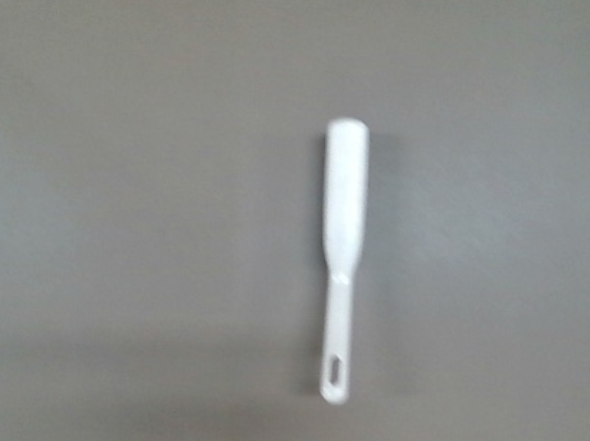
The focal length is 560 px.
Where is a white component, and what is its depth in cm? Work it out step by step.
Location: (348, 135)
Endpoints: (338, 403), (348, 118)
Size in pixels = √((348 - 338)² + (403 - 118)²) = 285 px
True size ≈ 27.4 cm
Distance from the camera = focal length × true size / size in pixels = 560 × 27.4 / 285 = 53.8 cm
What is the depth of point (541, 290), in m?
0.591
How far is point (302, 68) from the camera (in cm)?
58.9
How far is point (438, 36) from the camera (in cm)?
57.9
